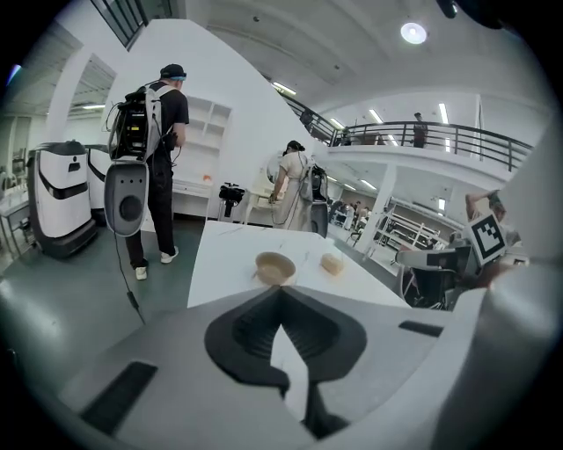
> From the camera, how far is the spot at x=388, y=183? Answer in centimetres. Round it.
Estimated at 264 centimetres.
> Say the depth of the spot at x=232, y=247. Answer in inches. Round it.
Around 18 inches.
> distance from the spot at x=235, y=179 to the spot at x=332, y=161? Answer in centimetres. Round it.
About 379 centimetres.
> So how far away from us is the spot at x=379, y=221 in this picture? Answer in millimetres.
2817 millimetres.
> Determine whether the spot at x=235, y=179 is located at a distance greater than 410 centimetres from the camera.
No
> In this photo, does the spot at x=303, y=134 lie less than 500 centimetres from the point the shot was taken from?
Yes
